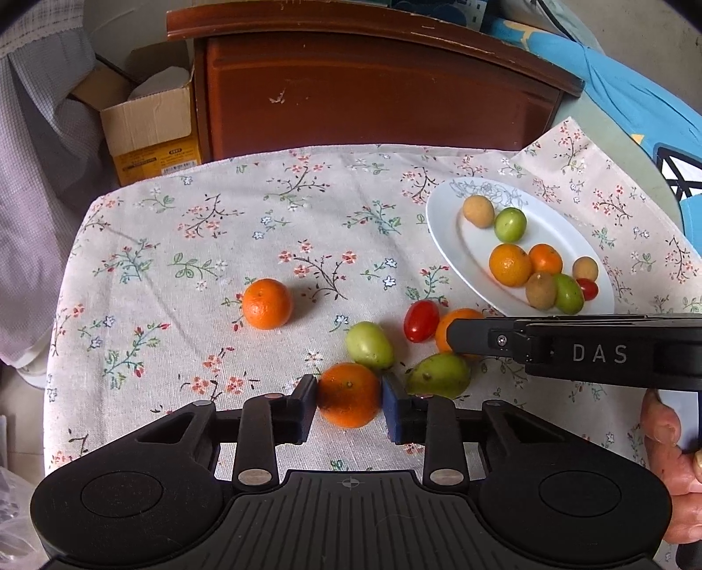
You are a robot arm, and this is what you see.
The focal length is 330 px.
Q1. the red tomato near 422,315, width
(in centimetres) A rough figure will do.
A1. 2 cm.

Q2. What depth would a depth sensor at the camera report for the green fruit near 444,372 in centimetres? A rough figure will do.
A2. 16 cm.

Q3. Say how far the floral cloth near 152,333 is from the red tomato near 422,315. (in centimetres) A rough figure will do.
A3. 17 cm.

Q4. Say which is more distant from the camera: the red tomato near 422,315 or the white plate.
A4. The white plate.

